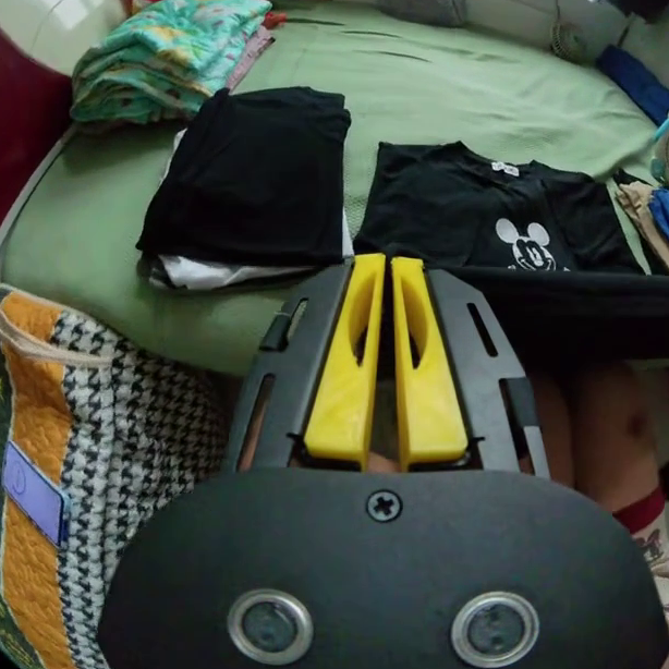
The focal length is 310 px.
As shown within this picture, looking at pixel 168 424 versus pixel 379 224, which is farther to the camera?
pixel 168 424

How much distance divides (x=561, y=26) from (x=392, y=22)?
126.9 cm

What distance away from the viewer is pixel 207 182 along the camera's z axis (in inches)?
19.75

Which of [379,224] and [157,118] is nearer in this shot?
[379,224]

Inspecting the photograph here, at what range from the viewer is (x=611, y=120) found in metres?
0.795

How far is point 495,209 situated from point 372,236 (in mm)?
306

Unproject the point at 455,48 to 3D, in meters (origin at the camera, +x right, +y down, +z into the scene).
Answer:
(0.547, -1.391, 0.973)

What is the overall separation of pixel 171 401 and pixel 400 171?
2.488 feet

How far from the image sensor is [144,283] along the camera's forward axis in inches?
21.04

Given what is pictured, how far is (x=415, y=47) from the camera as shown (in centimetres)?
94.1

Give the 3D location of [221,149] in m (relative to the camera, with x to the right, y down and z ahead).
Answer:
(-0.244, -0.357, 0.528)

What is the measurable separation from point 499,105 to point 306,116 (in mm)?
743

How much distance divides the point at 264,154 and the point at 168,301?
0.344 meters

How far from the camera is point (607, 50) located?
0.972 m

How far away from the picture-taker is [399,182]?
59.9 cm

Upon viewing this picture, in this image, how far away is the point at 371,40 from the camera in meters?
0.950

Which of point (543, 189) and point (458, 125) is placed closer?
point (543, 189)

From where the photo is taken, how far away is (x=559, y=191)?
597 mm

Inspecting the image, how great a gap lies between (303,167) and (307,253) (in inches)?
7.70

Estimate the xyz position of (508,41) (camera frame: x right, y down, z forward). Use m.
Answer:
(1.022, -1.797, 1.091)

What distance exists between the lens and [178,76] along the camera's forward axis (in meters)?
0.582
